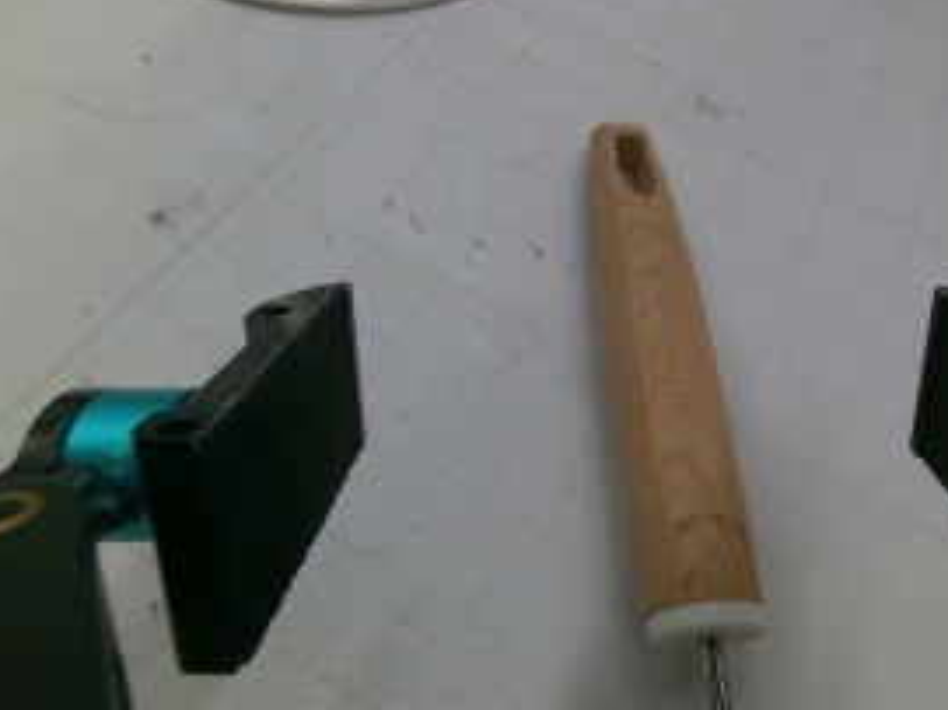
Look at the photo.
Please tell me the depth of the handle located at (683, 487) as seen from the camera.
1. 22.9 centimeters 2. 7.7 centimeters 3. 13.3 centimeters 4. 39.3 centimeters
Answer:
3
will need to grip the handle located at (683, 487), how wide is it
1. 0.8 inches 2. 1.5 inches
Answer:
1
